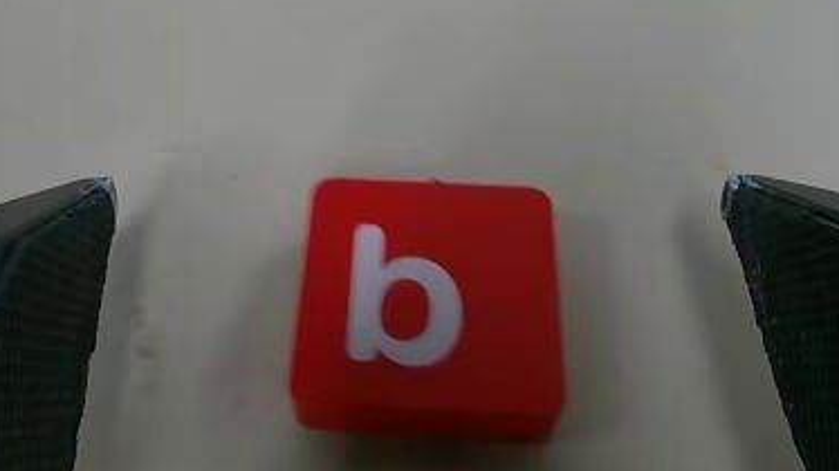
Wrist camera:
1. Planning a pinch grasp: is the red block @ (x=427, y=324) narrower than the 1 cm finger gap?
No
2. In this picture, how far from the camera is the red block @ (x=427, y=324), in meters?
From the lens, the red block @ (x=427, y=324) is about 0.095 m away.
